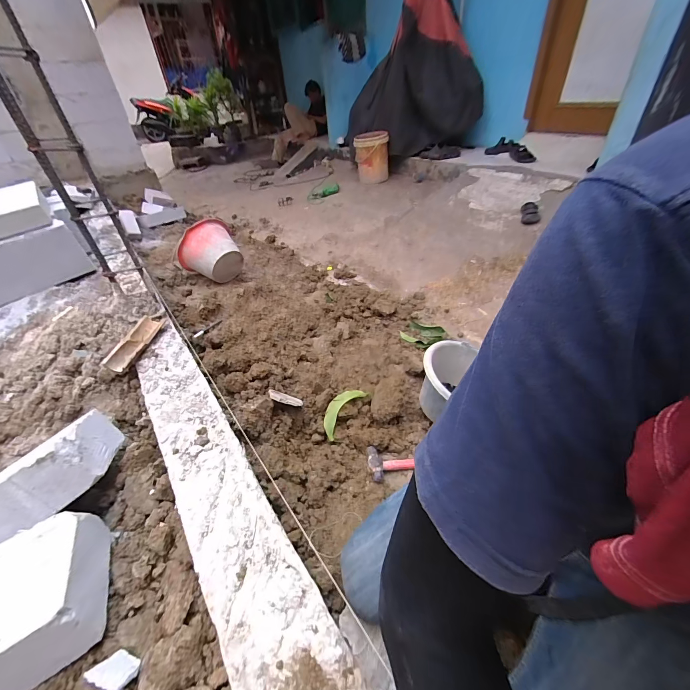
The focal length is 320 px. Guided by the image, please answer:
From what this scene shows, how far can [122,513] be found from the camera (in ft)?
1.96

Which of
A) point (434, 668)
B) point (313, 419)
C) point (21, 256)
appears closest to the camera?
point (434, 668)

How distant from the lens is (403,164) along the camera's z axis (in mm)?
2363

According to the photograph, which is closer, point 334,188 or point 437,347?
point 437,347

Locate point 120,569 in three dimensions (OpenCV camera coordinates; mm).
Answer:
(-376, 377, 535)

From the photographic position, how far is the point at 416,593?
211 millimetres

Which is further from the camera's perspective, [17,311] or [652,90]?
[652,90]

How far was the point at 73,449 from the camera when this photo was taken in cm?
54.1

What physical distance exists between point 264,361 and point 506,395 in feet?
2.76

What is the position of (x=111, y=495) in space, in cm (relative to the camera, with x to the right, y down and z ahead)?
(-46.7, 30.1, 63.7)

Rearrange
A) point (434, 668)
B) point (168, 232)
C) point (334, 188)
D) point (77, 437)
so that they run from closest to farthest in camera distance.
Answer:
point (434, 668) < point (77, 437) < point (168, 232) < point (334, 188)

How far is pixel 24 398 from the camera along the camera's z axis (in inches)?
31.73

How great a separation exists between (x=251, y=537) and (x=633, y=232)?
21.65 inches

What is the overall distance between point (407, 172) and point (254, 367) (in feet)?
7.08

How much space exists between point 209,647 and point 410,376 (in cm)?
79.6

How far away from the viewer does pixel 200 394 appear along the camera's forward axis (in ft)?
2.31

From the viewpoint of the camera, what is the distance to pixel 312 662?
37.1 cm

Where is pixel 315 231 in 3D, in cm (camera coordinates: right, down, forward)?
(-19.0, -73.5, 206.6)

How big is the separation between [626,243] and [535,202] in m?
1.87

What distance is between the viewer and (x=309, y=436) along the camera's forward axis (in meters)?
0.83

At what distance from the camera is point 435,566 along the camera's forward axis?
0.21 m

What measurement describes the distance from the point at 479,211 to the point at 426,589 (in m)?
1.89
